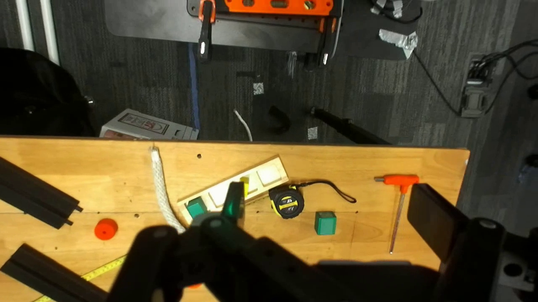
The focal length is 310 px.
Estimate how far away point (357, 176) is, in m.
0.639
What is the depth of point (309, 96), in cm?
150.7
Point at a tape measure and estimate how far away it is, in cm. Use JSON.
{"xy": [112, 262], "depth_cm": 62.9}
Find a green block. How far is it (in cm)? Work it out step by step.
Position in the image: (325, 217)
Edges: (325, 211), (325, 234)
Size in pixels = 234 - 211 = 23 px
True size ≈ 4.7 cm
Depth = focal length × true size / size in pixels = 310 × 4.7 / 23 = 63.3 cm
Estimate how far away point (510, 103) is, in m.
1.673
